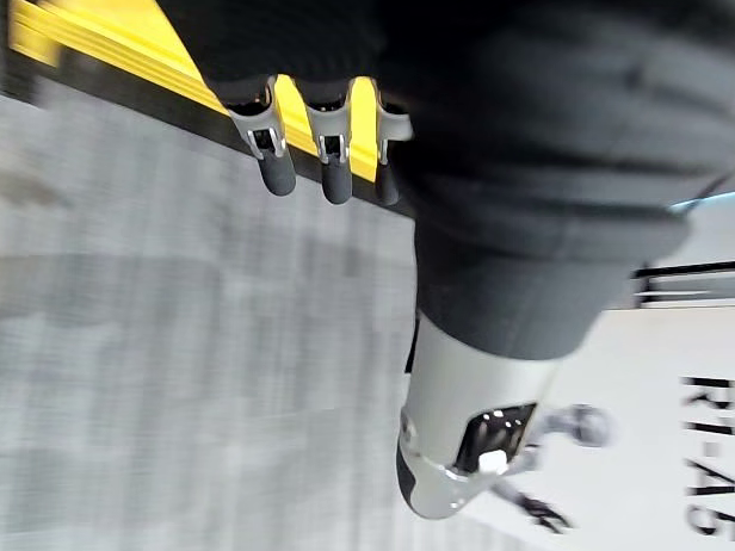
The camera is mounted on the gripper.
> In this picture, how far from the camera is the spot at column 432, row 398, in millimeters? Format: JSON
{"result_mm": 83}
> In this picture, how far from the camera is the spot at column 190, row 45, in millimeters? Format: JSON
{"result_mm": 76}
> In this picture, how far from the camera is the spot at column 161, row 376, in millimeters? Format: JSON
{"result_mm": 497}
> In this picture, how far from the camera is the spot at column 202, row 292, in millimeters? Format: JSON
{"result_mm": 546}
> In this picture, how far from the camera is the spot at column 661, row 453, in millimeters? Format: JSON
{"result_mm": 489}
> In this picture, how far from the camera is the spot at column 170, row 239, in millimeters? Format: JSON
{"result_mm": 526}
